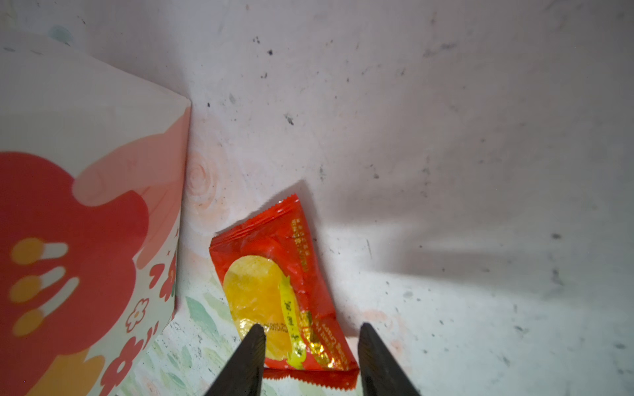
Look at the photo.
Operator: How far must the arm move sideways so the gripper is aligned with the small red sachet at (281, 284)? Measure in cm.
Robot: left: 1.5 centimetres
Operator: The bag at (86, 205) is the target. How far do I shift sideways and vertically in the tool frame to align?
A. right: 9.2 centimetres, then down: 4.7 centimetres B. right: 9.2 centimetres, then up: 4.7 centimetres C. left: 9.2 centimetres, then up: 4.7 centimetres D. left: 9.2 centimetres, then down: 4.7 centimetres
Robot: C
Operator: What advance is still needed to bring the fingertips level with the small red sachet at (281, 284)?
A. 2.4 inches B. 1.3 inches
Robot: B
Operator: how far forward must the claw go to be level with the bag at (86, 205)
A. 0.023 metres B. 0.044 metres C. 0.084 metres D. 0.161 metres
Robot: A
